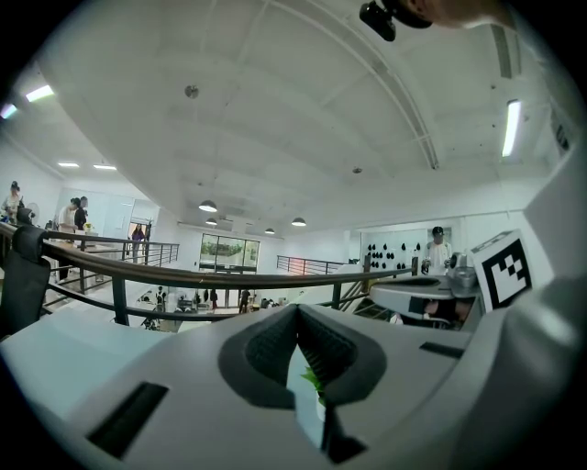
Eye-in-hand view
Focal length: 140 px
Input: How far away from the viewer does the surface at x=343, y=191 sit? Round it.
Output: 4.6 m
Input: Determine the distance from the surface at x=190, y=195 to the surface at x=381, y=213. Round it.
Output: 7.3 m
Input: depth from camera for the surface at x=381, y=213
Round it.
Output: 3.5 m
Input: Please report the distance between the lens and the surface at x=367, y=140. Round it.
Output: 2.4 m
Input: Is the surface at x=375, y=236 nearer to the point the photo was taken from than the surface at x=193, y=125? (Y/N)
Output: N
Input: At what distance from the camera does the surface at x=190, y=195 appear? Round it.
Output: 5.1 m
